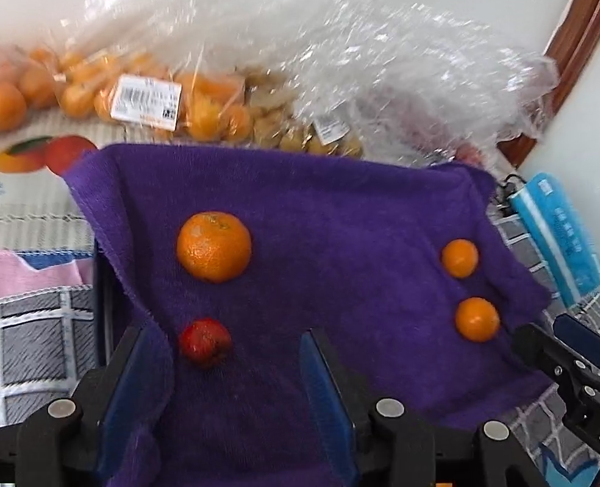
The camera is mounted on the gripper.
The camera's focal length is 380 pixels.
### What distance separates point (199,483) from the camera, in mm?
approximately 133 mm

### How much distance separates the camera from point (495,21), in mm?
approximately 427 mm

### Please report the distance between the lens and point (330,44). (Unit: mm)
approximately 297 mm

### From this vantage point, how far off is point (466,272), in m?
approximately 0.290 m

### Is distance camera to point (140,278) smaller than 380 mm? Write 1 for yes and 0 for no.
1

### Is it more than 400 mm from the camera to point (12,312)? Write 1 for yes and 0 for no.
0

